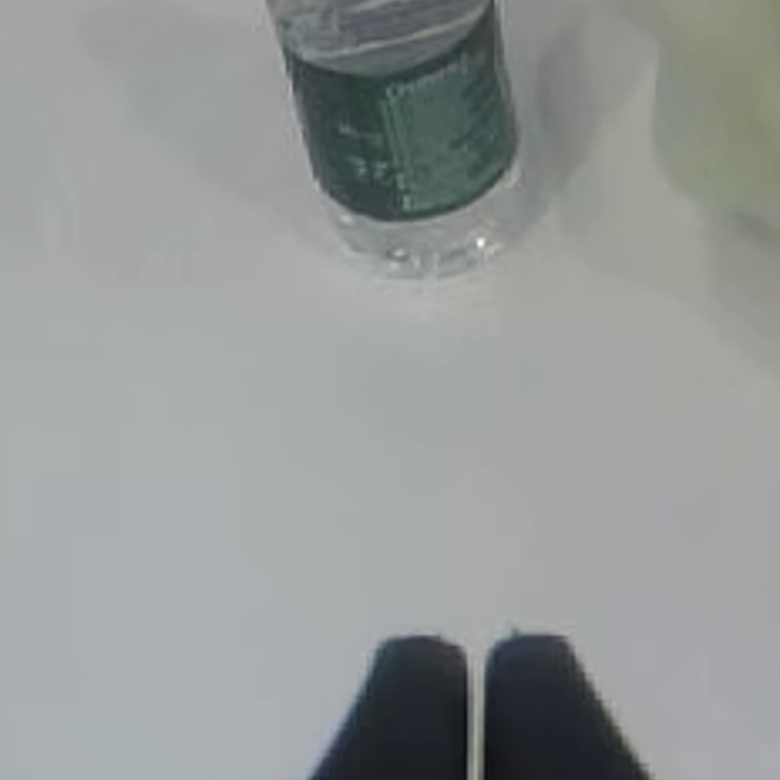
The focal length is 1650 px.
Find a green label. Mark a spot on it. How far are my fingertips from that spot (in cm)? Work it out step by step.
Where the fingertips would meet: at (474, 756), depth ≈ 12.0 cm
Green label: at (415, 142), depth ≈ 41.9 cm
Forward = object depth - fingertip depth = 41.9 - 12.0 = 29.9 cm
Right of the fingertips ≈ -0.9 cm
Down from the fingertips ≈ -7.7 cm
Total distance = √(forward² + right² + down²) = √(29.9² + (-0.9)² + (-7.7)²) = 30.9 cm
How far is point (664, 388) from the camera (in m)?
0.430
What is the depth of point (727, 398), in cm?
42.5
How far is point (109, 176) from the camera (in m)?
0.514
